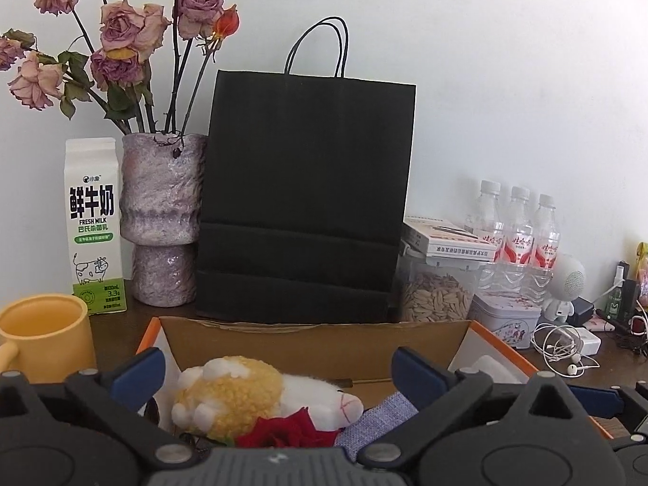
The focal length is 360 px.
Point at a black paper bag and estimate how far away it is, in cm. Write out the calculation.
Location: (305, 168)
Opposite edges: (206, 160), (406, 182)
Size in pixels = sqrt((406 - 206)^2 + (182 - 160)^2) = 201 px
Actual size ≈ 24.8 cm
Depth = focal length * actual size / size in pixels = 360 * 24.8 / 201 = 44.4 cm
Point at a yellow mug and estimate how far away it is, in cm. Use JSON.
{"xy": [49, 319], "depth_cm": 29.7}
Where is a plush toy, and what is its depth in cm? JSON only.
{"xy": [221, 398], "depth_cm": 19.8}
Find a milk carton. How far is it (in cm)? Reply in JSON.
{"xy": [91, 168], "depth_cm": 38.5}
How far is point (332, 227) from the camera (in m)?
0.432
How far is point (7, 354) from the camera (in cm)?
21.1
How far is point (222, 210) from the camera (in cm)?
44.3
